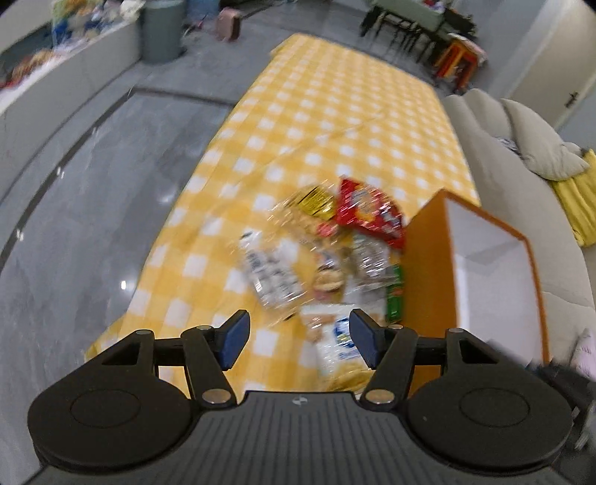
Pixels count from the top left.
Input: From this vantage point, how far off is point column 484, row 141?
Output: roughly 83.0 cm
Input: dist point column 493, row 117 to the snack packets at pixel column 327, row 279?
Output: roughly 115.6 cm
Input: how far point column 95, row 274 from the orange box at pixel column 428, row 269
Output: roughly 80.5 cm
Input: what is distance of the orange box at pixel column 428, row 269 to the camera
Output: roughly 30.9 cm
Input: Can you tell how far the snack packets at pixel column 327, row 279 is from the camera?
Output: roughly 32.1 cm
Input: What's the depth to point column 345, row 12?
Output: roughly 313.5 cm
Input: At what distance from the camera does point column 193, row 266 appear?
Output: roughly 31.0 cm
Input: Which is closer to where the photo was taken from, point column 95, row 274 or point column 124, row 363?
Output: point column 124, row 363
